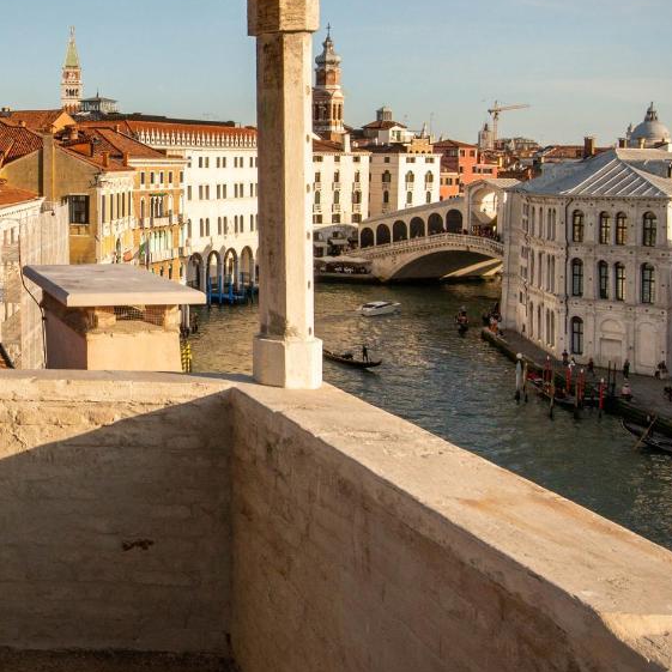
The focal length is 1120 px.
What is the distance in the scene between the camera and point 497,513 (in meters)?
2.25

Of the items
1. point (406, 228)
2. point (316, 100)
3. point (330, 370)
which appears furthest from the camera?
point (316, 100)

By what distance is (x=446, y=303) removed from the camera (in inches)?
1825

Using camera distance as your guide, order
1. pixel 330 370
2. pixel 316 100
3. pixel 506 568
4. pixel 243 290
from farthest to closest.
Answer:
pixel 316 100 → pixel 243 290 → pixel 330 370 → pixel 506 568

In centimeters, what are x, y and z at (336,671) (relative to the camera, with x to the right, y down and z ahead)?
(0, 81, 277)

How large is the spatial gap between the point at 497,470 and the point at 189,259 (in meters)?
41.6

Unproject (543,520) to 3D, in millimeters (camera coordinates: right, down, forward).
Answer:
(403, 359, 2240)

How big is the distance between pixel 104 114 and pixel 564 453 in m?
40.3

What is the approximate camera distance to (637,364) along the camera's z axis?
30.8m

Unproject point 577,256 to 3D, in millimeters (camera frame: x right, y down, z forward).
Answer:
(6923, -2282, 32519)

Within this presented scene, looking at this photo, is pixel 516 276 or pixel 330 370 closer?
pixel 330 370

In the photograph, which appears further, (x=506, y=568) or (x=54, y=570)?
(x=54, y=570)

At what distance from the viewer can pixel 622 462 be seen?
73.8 feet

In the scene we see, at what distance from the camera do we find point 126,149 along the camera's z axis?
3435 centimetres

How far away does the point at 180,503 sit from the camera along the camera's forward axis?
137 inches

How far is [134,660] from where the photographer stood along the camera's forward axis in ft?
11.6

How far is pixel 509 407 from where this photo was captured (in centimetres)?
2728

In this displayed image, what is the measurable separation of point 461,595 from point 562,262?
31.5m

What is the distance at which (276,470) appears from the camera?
3.13 metres

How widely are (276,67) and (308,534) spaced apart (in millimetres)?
1421

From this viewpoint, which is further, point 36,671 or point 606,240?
point 606,240

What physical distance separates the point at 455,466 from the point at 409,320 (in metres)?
38.6

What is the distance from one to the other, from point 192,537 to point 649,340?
2845 cm
